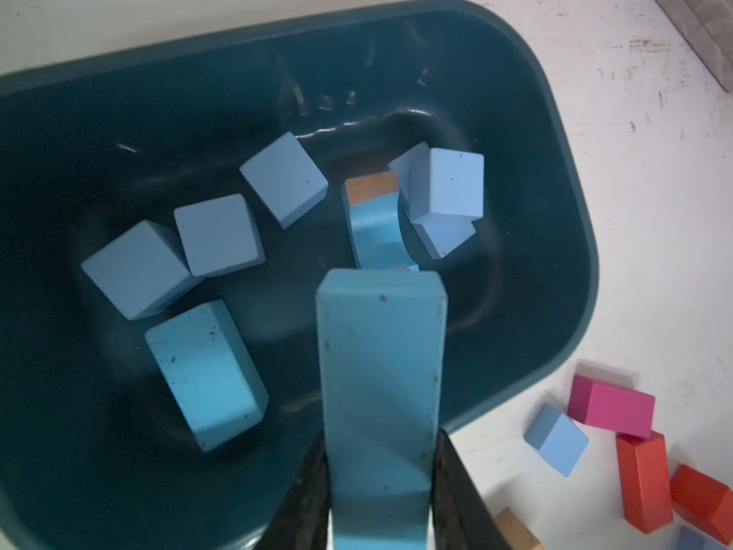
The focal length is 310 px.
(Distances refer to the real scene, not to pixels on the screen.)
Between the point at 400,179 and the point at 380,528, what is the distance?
5.83 inches

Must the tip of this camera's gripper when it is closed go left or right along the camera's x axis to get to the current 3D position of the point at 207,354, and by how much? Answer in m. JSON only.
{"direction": "left", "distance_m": 0.076}

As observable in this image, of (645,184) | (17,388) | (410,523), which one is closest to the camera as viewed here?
(410,523)

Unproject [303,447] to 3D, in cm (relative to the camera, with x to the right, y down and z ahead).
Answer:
(-3.0, 7.8, 15.2)

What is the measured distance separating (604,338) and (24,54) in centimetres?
38.1

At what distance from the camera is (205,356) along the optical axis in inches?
5.65

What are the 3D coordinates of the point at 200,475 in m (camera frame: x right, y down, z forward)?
(-0.076, 0.087, 0.148)

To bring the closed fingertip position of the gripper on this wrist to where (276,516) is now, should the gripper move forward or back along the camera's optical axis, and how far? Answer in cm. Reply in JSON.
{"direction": "back", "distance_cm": 3.0}

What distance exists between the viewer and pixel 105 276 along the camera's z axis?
0.135 meters

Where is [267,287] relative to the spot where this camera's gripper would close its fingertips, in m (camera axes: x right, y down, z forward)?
(-0.060, -0.043, 0.079)

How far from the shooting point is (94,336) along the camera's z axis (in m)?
0.151

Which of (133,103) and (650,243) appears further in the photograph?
(650,243)

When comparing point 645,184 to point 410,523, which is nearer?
point 410,523

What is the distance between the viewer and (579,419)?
8.15 inches

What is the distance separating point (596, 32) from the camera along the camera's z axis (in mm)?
227

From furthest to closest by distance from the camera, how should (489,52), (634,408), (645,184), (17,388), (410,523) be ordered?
(645,184) → (634,408) → (489,52) → (17,388) → (410,523)

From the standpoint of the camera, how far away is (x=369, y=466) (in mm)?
80

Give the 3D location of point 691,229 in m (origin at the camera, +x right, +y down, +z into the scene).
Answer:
(0.270, -0.035, 0.242)

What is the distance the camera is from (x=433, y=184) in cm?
14.9

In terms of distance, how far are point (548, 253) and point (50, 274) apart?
0.776 feet

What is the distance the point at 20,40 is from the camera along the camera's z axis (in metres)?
0.158

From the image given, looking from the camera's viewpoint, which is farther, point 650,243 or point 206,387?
point 650,243

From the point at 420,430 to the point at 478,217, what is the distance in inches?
4.29

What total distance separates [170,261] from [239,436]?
3.53 inches

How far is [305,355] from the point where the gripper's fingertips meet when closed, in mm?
92

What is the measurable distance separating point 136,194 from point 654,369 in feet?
1.200

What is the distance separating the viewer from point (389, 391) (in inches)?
2.88
